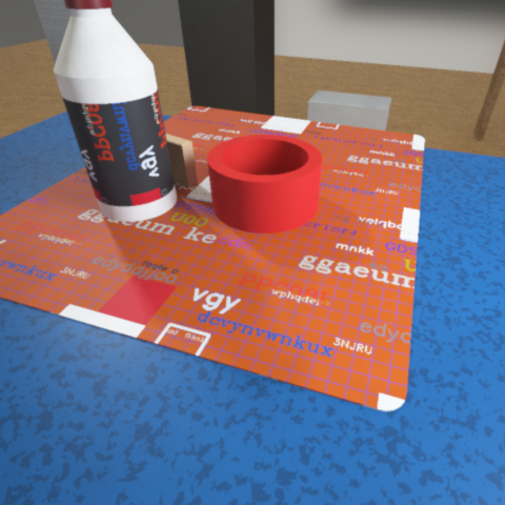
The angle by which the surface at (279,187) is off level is 89°.
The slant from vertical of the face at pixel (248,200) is 0°.
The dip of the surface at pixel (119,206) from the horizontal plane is 89°.
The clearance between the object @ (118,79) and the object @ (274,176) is 3.5 cm.
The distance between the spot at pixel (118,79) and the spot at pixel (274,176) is 12.7 cm.
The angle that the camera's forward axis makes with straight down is 52°.
